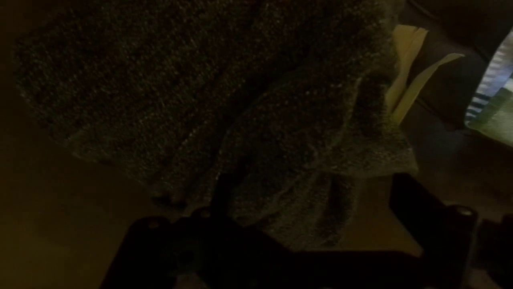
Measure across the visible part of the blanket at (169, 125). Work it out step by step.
Physical size ≈ 25.6 cm
Edge pixels: (43, 125), (396, 125)
Apparent size = 396 − 43 = 353 px
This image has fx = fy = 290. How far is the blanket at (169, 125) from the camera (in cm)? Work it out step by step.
Distance from the camera = focal length × physical size ÷ apparent size = 290 × 25.6 ÷ 353 = 21.0 cm
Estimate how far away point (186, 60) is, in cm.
19.5
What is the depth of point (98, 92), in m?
0.20
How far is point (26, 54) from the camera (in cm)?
18.9
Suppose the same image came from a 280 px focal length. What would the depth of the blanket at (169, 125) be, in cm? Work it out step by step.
Distance from the camera = focal length × physical size ÷ apparent size = 280 × 25.6 ÷ 353 = 20.3 cm
